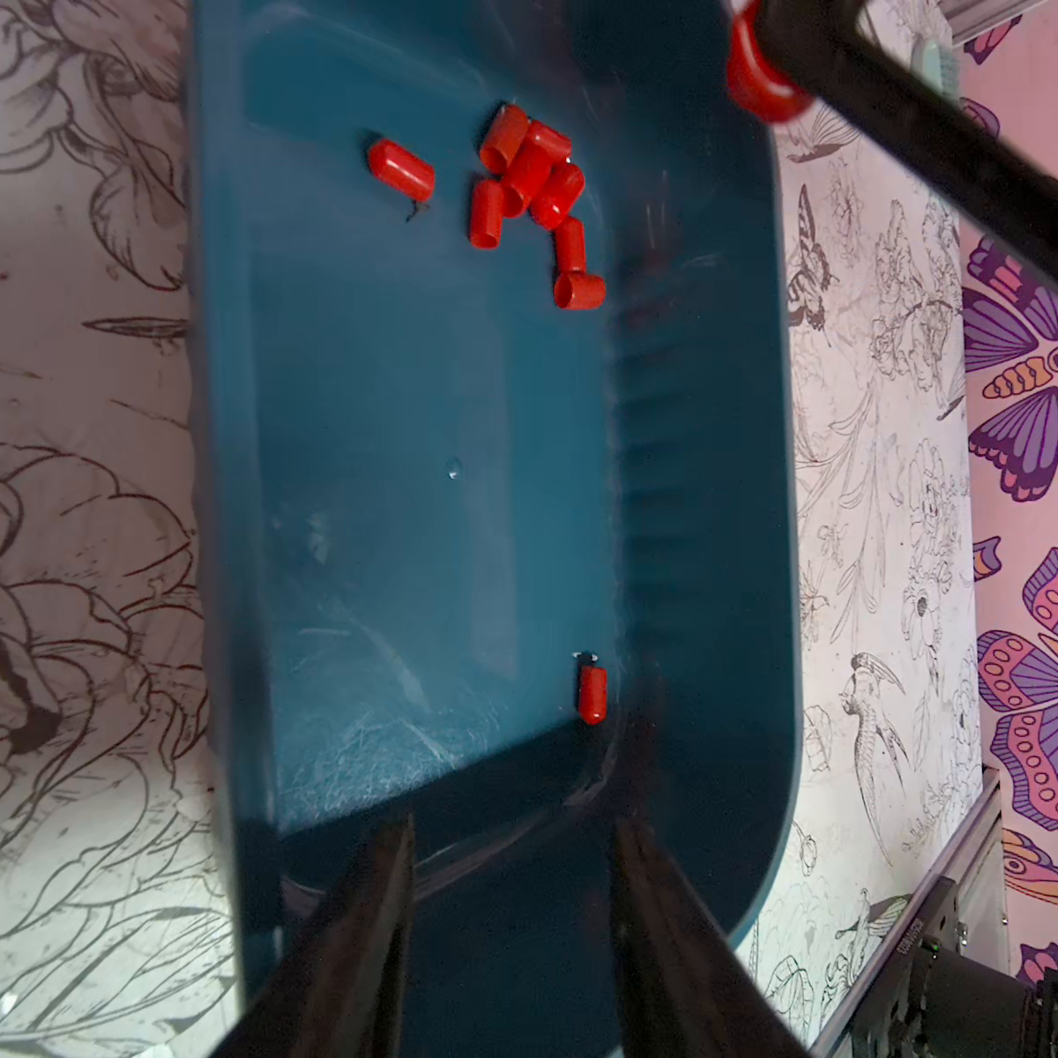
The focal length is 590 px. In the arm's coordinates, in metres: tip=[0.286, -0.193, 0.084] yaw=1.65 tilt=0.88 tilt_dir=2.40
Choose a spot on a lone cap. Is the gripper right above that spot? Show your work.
Lone cap: pixel (592, 692)
Where the gripper would land: (325, 756)
Gap right in the picture ≈ 0.093 m
Gap up in the picture ≈ 0.004 m
Picture right, in the arm's axes = (cos(yaw), sin(yaw)) = (cos(1.65), sin(1.65)) = (-0.079, 0.997)
Picture up, in the arm's axes = (-sin(yaw), cos(yaw)) = (-0.997, -0.079)
Move = gap right × picture right + gap up × picture up = 0.093 × (-0.079, 0.997) + 0.004 × (-0.997, -0.079) = (-0.011, 0.092) m
Target = tip + move = (0.286, -0.193) + (-0.011, 0.092) = (0.275, -0.101) m
Distance to move = √((-0.011)² + 0.092²) = 0.093 m
Lined up (within 0.02 m)? 0.093 ≥ 0.02, so no
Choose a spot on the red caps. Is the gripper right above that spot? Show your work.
Red caps: pixel (529, 174)
Where the gripper would land: (325, 756)
Gap right in the picture ≈ 0.056 m
Gap up in the picture ≈ 0.159 m
Picture right, in the arm's axes = (cos(yaw), sin(yaw)) = (cos(1.65), sin(1.65)) = (-0.079, 0.997)
Picture up, in the arm's axes = (-sin(yaw), cos(yaw)) = (-0.997, -0.079)
Move = gap right × picture right + gap up × picture up = 0.056 × (-0.079, 0.997) + 0.159 × (-0.997, -0.079) = (-0.163, 0.043) m
Target = tip + move = (0.286, -0.193) + (-0.163, 0.043) = (0.123, -0.150) m
Distance to move = √((-0.163)² + 0.043²) = 0.169 m
Lined up (within 0.02 m)? 0.169 ≥ 0.02, so no
